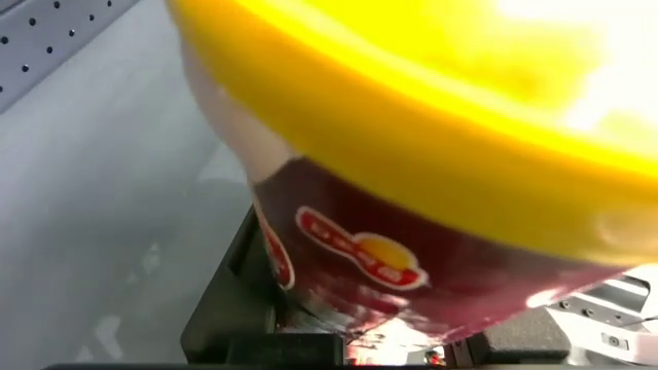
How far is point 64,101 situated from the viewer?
10.30 inches

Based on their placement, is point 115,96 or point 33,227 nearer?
point 33,227

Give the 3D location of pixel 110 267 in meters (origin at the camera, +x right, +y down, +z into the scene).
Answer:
(-0.132, 0.047, 0.205)

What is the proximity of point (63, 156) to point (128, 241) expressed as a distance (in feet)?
0.279

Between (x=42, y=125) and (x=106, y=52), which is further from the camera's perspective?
(x=106, y=52)

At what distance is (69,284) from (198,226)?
0.255 ft

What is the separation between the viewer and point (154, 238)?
8.53 inches

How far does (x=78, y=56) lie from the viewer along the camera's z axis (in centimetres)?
28.8

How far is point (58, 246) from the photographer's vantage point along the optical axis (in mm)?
207

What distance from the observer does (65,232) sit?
0.693 ft

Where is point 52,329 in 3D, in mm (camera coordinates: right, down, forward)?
(-151, 76, 185)

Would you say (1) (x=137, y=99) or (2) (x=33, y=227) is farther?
(1) (x=137, y=99)

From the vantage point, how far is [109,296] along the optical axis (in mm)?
197

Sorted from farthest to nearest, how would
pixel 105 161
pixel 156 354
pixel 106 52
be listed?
pixel 106 52 → pixel 105 161 → pixel 156 354

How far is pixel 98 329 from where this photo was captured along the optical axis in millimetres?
188

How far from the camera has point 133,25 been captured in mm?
319

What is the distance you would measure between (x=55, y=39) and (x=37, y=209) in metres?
0.152

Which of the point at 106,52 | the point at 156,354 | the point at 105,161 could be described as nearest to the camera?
the point at 156,354

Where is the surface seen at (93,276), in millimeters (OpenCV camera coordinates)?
(-140, 51, 201)

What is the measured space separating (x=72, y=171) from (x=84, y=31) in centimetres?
15.0

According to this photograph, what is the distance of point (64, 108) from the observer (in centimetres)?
25.8

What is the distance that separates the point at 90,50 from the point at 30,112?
3.05 inches
